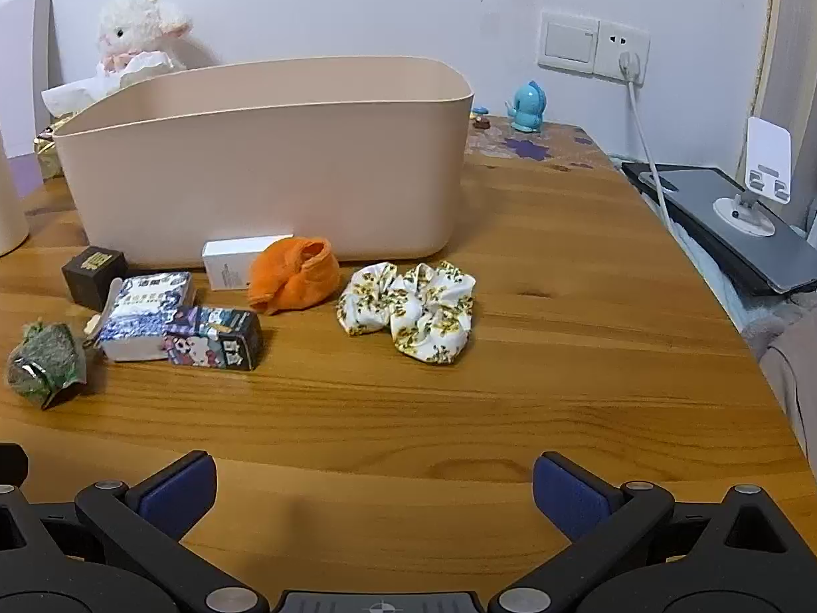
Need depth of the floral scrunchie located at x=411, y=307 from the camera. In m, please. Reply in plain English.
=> Seen from the camera, the floral scrunchie located at x=411, y=307 lies at a depth of 0.26 meters.
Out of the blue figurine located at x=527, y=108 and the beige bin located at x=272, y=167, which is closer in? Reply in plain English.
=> The blue figurine located at x=527, y=108 and the beige bin located at x=272, y=167 differ in depth, and the closer of them is the beige bin.
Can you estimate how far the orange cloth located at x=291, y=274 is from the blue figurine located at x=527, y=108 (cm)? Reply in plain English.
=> The orange cloth located at x=291, y=274 lies at a distance from the blue figurine located at x=527, y=108 of about 45 centimeters.
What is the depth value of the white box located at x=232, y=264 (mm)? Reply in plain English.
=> The estimated depth of the white box located at x=232, y=264 from the camera is 296 millimeters.
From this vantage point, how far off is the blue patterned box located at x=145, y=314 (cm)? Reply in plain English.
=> Along the camera's viewing axis, the blue patterned box located at x=145, y=314 is 26 centimeters out.
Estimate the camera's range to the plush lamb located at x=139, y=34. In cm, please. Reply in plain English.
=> The plush lamb located at x=139, y=34 is at a depth of 50 centimeters.
